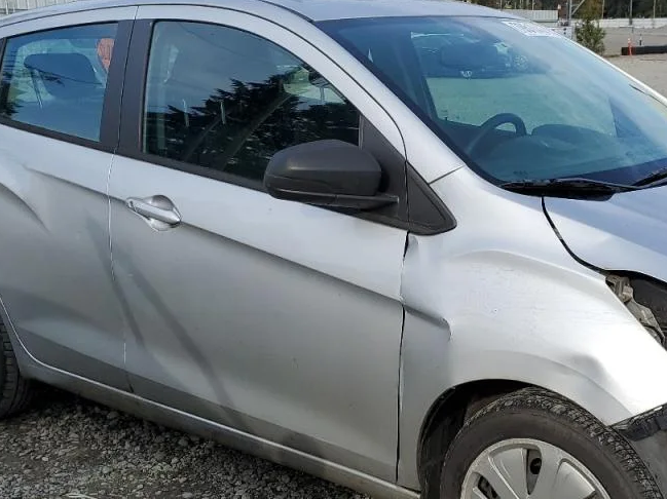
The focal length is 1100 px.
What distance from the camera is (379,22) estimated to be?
3790 mm

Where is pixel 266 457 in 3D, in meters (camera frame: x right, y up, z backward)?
(-0.23, -0.71, -3.73)

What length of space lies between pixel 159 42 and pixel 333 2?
0.64 meters

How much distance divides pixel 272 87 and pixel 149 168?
55cm

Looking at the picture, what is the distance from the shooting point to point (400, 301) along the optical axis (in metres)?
3.16

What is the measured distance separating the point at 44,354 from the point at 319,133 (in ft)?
5.42

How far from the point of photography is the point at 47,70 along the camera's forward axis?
450cm

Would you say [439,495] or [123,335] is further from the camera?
[123,335]

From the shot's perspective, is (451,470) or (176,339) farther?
(176,339)

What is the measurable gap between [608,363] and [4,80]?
9.80ft

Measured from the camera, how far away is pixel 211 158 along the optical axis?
376 cm

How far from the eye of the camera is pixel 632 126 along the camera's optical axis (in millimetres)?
3835

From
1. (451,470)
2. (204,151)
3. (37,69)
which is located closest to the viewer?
(451,470)

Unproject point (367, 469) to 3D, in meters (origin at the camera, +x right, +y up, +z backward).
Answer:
(0.11, -0.69, -3.40)

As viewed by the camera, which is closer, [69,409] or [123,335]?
[123,335]

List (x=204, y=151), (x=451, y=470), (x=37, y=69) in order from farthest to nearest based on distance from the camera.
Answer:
(x=37, y=69) > (x=204, y=151) > (x=451, y=470)

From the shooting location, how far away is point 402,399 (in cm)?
321

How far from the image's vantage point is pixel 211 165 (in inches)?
148

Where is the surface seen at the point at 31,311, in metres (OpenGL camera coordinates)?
(-1.18, -0.25, -4.44)

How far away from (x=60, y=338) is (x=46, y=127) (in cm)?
81

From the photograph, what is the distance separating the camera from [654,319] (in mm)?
2790

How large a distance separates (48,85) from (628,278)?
8.48 ft

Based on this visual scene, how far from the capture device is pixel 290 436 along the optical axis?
3.58 metres
